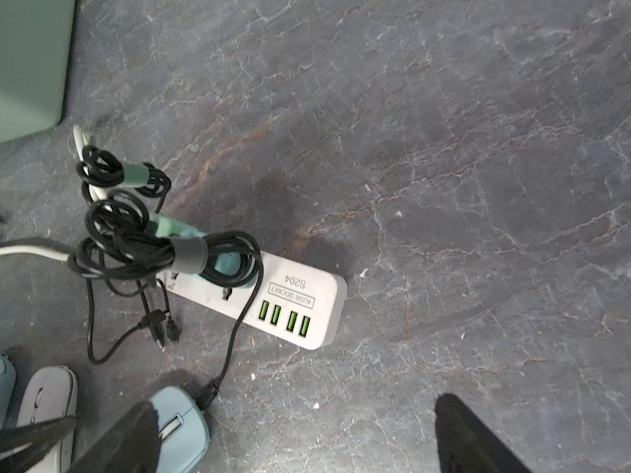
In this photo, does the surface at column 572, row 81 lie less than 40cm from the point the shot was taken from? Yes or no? yes
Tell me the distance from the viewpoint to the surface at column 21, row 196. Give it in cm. 37.8cm.
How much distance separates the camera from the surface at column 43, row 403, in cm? 29.0cm, roughly.
